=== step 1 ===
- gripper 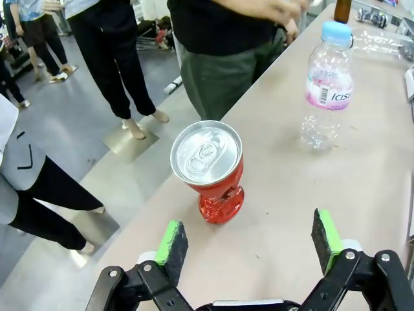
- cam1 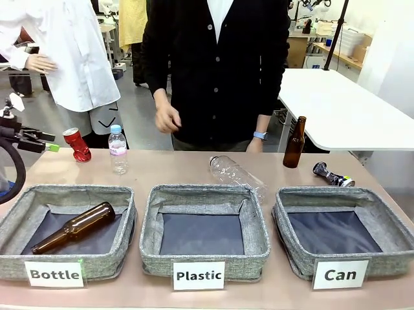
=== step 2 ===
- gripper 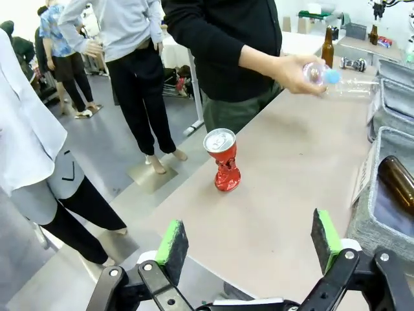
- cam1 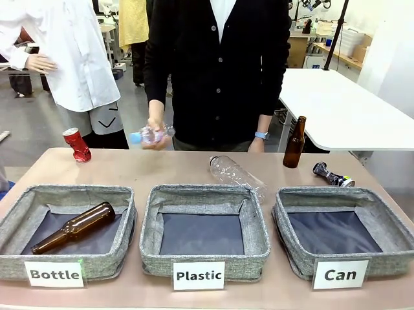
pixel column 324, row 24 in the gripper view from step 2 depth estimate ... 171.5 centimetres
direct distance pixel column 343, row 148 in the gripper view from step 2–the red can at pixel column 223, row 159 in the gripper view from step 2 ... 32.4 centimetres
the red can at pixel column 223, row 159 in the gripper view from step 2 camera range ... 37.1 centimetres
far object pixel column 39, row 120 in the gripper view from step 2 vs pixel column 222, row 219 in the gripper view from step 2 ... pixel column 39, row 120 in the gripper view from step 2
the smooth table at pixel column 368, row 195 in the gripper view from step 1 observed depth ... 24.9 centimetres
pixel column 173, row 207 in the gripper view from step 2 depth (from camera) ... 43.5 centimetres
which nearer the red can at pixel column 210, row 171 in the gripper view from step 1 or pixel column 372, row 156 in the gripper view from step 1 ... the red can at pixel column 210, row 171 in the gripper view from step 1
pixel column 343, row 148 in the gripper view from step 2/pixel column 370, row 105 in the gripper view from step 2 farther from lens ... pixel column 370, row 105 in the gripper view from step 2
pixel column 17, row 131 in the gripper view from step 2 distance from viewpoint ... 62.0 centimetres
